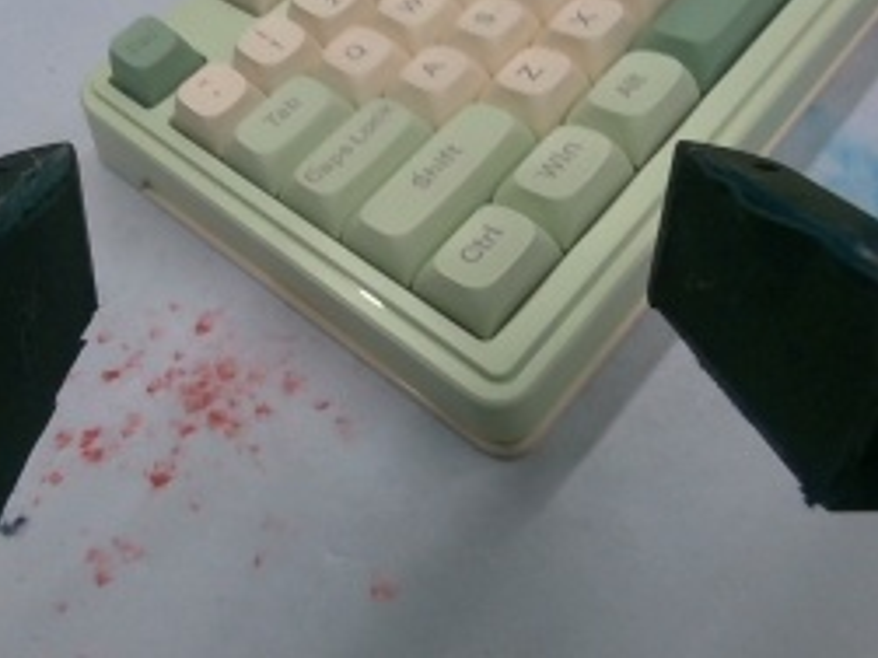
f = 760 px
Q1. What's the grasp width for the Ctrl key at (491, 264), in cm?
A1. 2.2 cm

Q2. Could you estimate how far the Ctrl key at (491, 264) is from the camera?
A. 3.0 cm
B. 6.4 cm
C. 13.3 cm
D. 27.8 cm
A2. C.

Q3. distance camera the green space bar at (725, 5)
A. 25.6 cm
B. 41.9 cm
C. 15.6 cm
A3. C.

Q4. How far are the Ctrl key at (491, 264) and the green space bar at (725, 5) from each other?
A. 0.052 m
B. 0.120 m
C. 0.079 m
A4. C.

